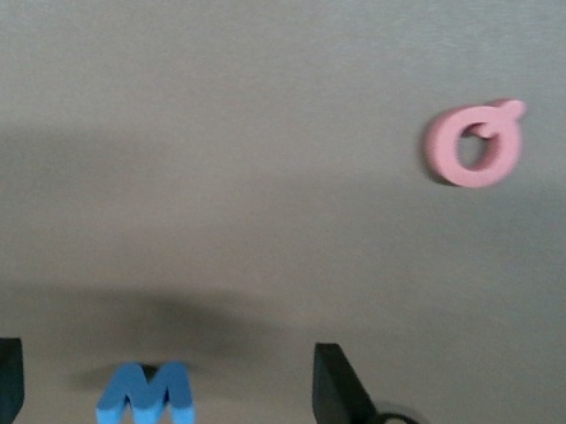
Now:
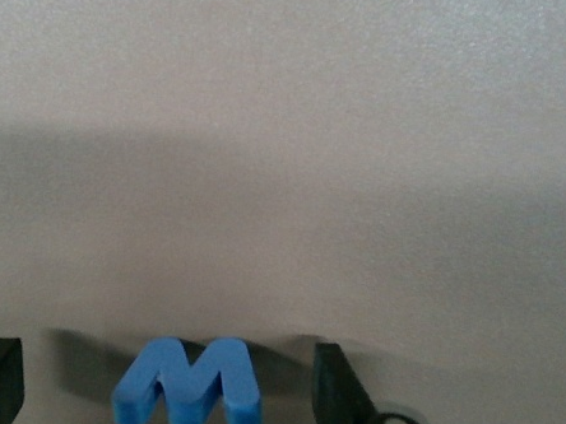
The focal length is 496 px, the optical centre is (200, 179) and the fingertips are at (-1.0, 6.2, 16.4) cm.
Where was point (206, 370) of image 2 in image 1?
[158, 386]
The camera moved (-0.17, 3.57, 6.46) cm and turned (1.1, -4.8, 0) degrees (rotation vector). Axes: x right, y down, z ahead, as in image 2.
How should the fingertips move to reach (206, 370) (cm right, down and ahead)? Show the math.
Match in image 1: (158, 386)
Lens distortion: small
With the camera's turn undone = (158, 386) rotated by (-1.1, 4.8, 0) degrees = (199, 397)
Parallax in y = 397 - 370 = 27 px
Pixels from centre = 397 - 179 = 218 px
Depth = (focal length * move down - pixels from centre * move ahead) / parallax = (496 * 3.57 - 218 * 6.46) / 27 = (1770.72 - 1408.28) / 27 = 362.44 / 27 = 13.4 cm
Right of the camera = (x - centre x) * depth / focal length = (206 - 200) * 13.4 / 496 = 0.2 cm
Down from the camera = (y - centre y) * depth / focal length = (370 - 179) * 13.4 / 496 = 5.2 cm
From the fingertips = (right, down, depth) - fingertips = (0.2, 5.2, 13.4) - (-1.0, 6.2, 16.4) = (1.2, -1.0, -3.0) cm
Between the fingers? maybe
